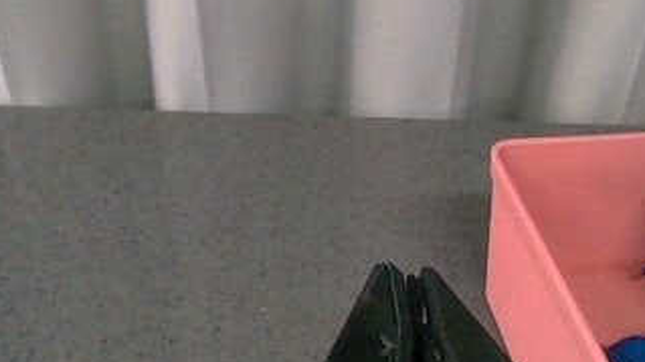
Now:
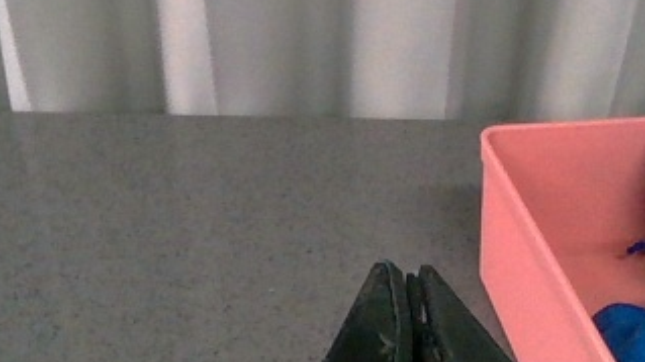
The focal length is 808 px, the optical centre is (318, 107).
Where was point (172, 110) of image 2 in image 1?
[161, 105]
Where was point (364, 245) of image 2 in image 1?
[363, 260]
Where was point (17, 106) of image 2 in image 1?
out of view
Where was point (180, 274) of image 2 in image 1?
[166, 290]
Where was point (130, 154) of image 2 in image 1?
[115, 155]
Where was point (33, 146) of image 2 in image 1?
[13, 145]
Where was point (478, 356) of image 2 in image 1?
on the gripper
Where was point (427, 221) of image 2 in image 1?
[430, 234]
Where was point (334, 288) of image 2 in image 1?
[330, 309]
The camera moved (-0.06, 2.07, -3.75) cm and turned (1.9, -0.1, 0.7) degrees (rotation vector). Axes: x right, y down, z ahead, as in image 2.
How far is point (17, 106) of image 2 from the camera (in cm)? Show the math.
Same point in image 1: out of view, so can't triangulate
Depth: about 70.8 cm
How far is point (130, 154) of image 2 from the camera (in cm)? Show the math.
Same point in image 1: (115, 155)
Lens distortion: small
Corrected for the turn = (115, 155) rotated by (-1.9, 0.1, -0.7) degrees = (117, 184)
Parallax in y = 184 - 154 = 30 px
Pixels from centre = 184 - 107 = 77 px
Depth = (focal length * move down - pixels from centre * move ahead) / parallax = (808 * 2.07 - 77 * (-3.75)) / 30 = (1672.56 - (-288.75)) / 30 = 1961.31 / 30 = 65.4 cm
